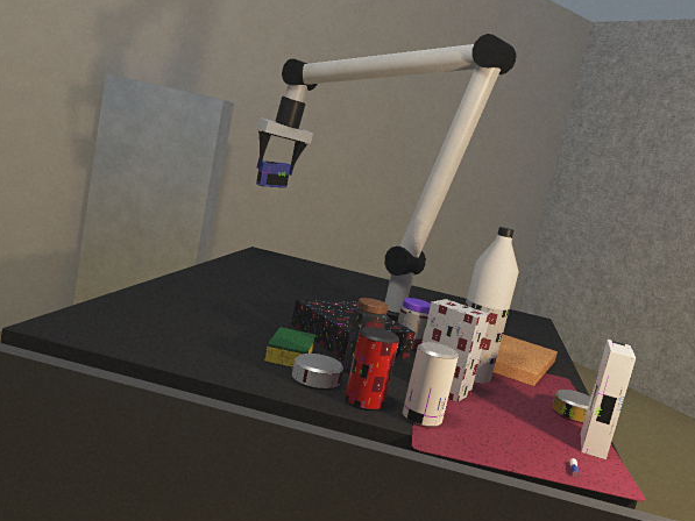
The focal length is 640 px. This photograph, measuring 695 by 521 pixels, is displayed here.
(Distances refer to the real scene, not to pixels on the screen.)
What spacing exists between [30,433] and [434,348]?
0.558m

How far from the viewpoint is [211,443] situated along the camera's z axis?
0.705m

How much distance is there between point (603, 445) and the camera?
1010 millimetres

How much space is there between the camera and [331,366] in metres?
1.096

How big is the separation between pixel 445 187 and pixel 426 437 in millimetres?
685

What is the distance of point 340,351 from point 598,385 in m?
0.484

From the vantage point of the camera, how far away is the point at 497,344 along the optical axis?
1.268m

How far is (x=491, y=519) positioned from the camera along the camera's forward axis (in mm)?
654

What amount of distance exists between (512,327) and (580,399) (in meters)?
0.638

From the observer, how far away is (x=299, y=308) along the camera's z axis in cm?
138.9

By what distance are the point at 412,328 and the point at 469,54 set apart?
0.624m

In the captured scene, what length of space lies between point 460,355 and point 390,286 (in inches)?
17.93

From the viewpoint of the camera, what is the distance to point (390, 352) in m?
1.018

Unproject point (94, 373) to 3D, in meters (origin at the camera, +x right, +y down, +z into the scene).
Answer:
(-0.273, 0.124, 0.727)

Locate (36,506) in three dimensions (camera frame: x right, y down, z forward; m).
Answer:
(-0.348, 0.278, 0.759)

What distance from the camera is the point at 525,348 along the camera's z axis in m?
1.497

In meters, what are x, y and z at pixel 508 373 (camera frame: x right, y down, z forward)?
(0.342, 0.241, 1.338)

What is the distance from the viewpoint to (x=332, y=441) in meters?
0.678
